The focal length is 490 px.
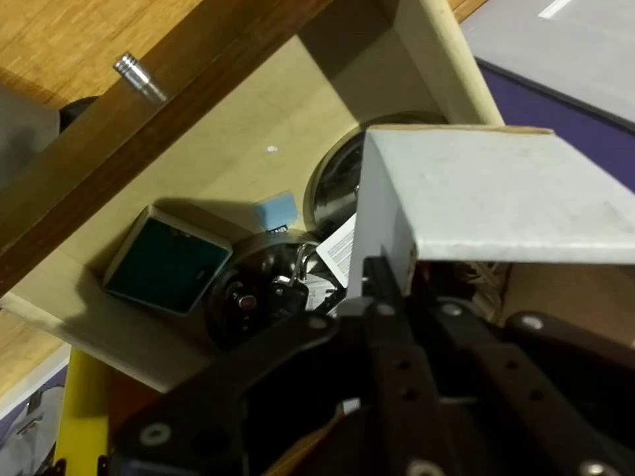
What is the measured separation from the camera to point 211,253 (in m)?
0.37

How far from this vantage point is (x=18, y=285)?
0.28 metres

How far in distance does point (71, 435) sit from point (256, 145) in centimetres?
45.0

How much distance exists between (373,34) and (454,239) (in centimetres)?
23.5

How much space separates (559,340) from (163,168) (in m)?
0.28

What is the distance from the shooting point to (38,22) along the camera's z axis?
1073 mm

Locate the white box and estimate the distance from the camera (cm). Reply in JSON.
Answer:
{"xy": [534, 192], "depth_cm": 15.7}

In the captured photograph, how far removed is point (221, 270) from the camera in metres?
0.38

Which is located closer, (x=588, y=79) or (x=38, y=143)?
(x=588, y=79)

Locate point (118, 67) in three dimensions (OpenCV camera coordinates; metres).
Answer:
(-0.099, -0.085, 0.239)

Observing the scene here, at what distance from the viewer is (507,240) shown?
5.26 inches

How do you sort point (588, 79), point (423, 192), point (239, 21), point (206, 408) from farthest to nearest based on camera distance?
point (588, 79) → point (239, 21) → point (423, 192) → point (206, 408)

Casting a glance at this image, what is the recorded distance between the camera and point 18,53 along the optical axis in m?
1.09

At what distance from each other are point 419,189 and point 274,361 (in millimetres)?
81

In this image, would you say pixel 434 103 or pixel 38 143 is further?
pixel 38 143

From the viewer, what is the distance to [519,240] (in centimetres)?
13.4

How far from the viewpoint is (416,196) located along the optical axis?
0.506 ft

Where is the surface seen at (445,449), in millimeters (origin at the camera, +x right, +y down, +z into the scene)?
(19, 32, 73)
